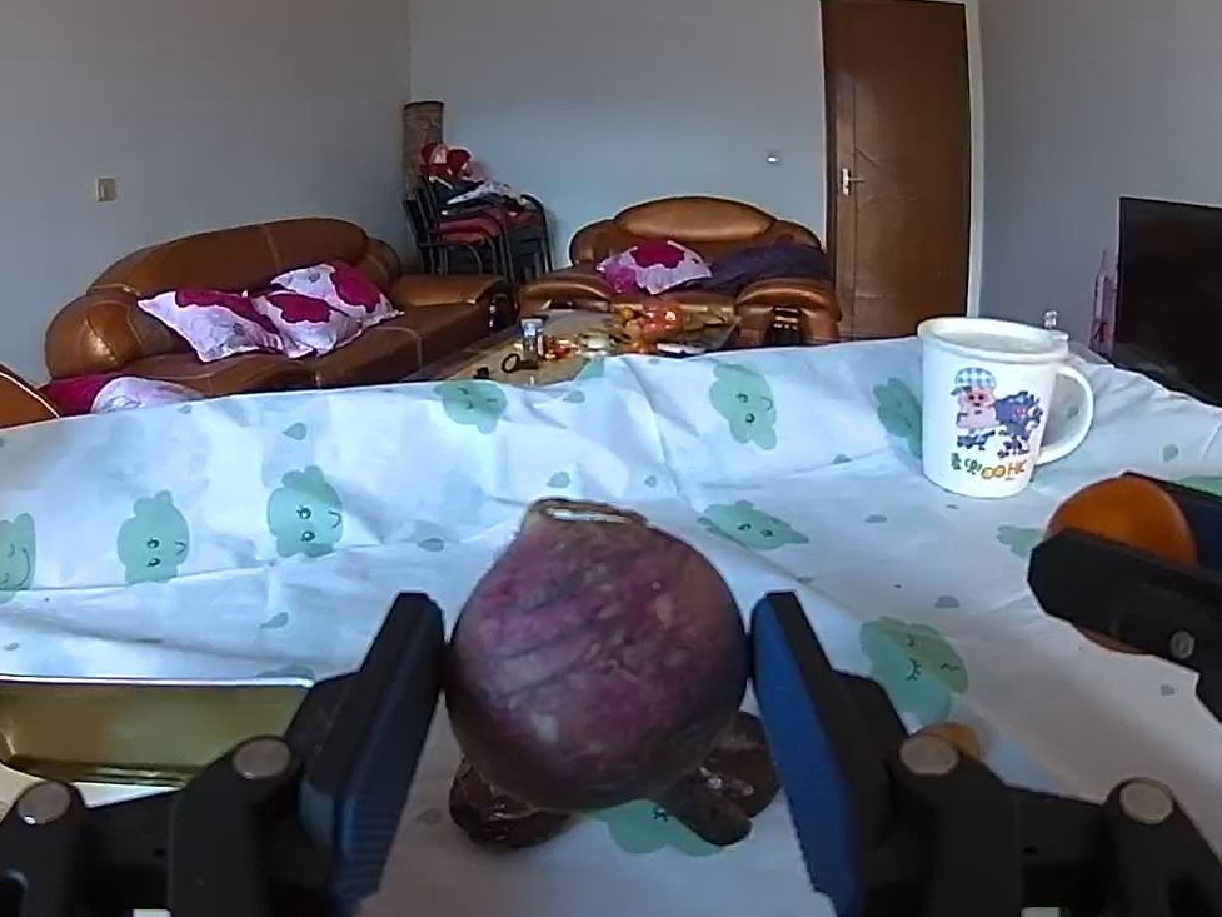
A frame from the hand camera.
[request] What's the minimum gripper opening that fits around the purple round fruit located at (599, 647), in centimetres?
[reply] Close to 4.1cm.
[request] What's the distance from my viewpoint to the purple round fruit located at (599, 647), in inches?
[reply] Approximately 4.0in.
